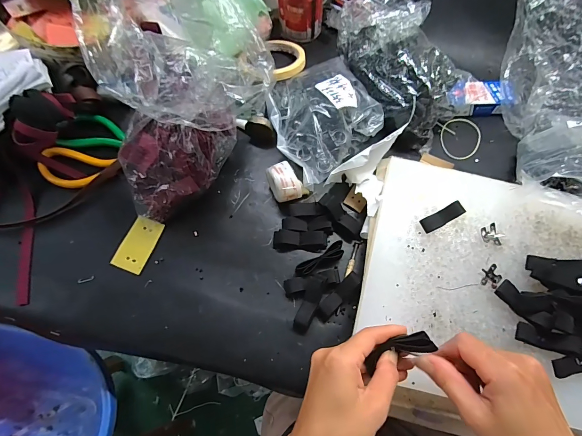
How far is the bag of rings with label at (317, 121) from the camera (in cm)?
40.8
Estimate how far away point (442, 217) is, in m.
0.352
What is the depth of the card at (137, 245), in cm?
36.8
